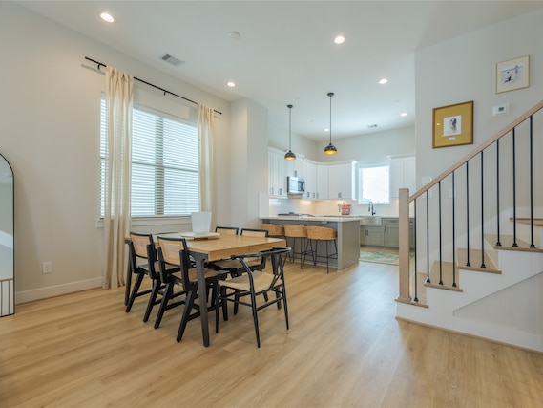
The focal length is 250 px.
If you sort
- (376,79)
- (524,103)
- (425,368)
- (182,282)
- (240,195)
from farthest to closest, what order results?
(240,195), (376,79), (524,103), (182,282), (425,368)

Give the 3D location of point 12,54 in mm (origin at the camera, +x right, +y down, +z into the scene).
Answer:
(-2788, -1611, 2899)

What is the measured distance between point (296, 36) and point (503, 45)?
2446 mm

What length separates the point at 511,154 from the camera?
2.76 meters

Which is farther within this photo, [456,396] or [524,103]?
[524,103]

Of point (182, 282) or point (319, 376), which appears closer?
point (319, 376)

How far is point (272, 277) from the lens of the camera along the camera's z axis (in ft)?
7.69

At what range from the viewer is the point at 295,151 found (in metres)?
7.49

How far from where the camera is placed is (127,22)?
3109 mm

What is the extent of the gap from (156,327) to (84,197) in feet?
6.89

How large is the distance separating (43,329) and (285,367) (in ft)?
7.14

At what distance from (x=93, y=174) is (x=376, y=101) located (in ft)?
16.7

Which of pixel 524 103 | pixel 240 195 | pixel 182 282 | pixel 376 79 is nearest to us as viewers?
pixel 182 282

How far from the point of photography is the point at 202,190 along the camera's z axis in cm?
469

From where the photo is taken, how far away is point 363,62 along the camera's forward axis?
375 centimetres

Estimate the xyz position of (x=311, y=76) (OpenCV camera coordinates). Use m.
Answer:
(0.68, -2.14, 4.25)

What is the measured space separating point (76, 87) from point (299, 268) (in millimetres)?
4133

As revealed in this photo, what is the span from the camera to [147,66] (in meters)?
4.03

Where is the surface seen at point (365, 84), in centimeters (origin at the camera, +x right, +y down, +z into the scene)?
(167, -212, 444)

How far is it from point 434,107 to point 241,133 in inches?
132

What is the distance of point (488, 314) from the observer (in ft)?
6.55

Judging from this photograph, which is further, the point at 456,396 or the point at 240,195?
the point at 240,195

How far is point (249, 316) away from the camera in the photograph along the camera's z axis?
2568 millimetres
